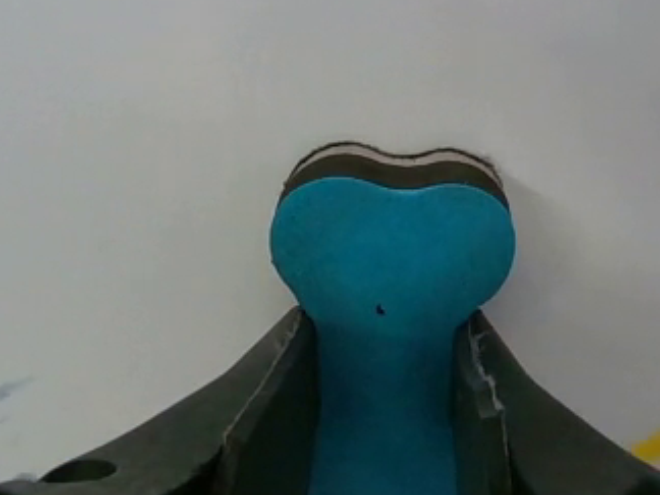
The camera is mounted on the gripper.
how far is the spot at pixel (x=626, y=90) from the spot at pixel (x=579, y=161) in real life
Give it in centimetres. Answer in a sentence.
The spot at pixel (x=626, y=90) lies at a distance from the spot at pixel (x=579, y=161) of about 2.2cm.
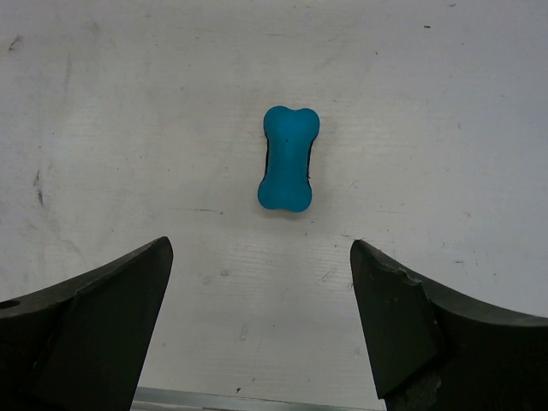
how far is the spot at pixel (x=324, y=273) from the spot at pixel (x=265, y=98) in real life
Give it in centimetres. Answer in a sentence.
The spot at pixel (x=324, y=273) lies at a distance from the spot at pixel (x=265, y=98) of about 14.1cm.
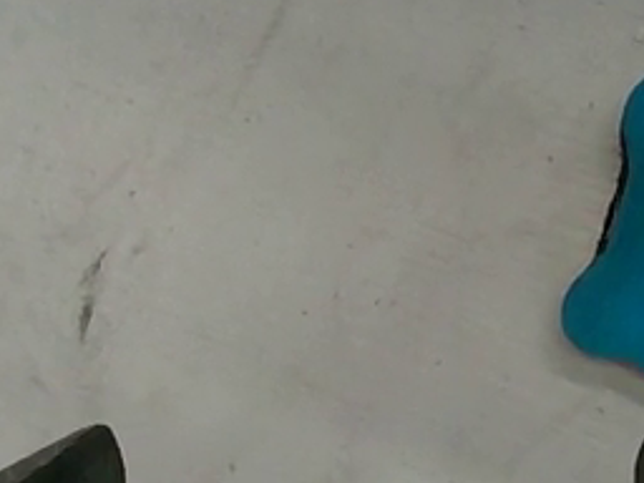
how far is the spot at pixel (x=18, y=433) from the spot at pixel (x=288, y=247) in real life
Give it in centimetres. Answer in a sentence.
The spot at pixel (x=18, y=433) lies at a distance from the spot at pixel (x=288, y=247) of about 10.3cm.
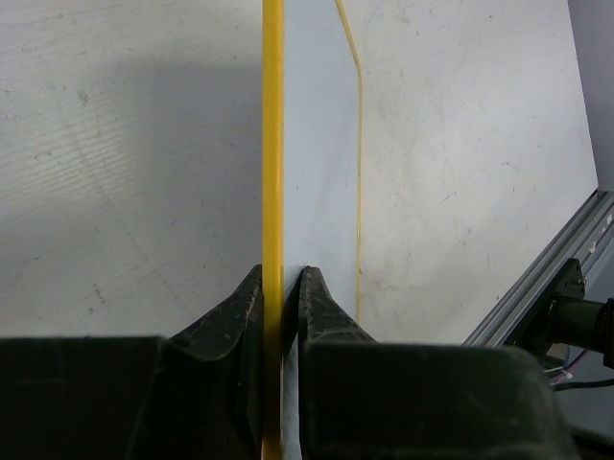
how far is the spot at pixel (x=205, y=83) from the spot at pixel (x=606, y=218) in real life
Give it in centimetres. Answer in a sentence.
The spot at pixel (x=205, y=83) lies at a distance from the spot at pixel (x=606, y=218) of about 69.0cm.
